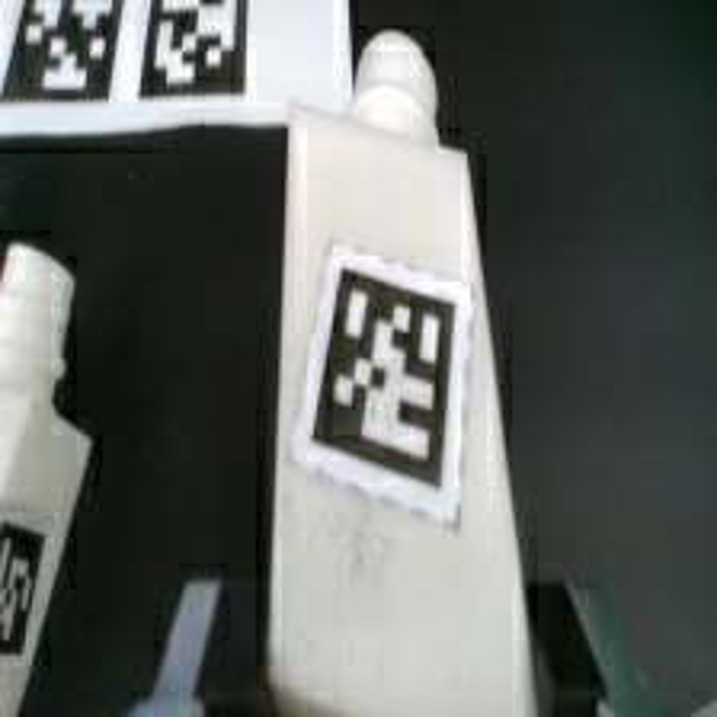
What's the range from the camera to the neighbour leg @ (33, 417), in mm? 146 mm
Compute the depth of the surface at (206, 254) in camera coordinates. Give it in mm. 203 mm
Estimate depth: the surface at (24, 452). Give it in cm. 14.2 cm
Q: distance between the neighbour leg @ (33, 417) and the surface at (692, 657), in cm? 20.4 cm
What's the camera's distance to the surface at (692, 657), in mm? 160 mm
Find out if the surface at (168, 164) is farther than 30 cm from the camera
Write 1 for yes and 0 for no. 0
